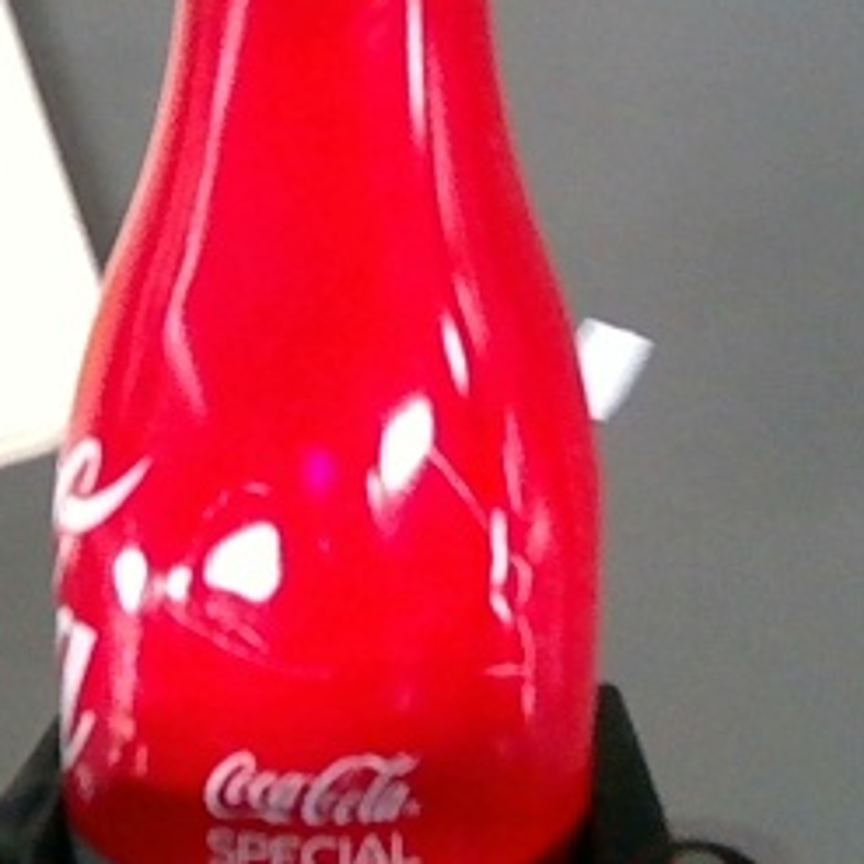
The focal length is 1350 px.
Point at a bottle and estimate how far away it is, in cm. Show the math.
Position in the image: (330, 459)
Endpoints: (85, 358), (571, 358)
Apparent size = 571 − 85 = 486 px
Actual size ≈ 4.0 cm
Depth = focal length × actual size ÷ apparent size = 1350 × 4.0 ÷ 486 = 11.1 cm
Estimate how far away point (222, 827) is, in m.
0.105
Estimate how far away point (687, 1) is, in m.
0.381
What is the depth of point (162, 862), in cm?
10.8
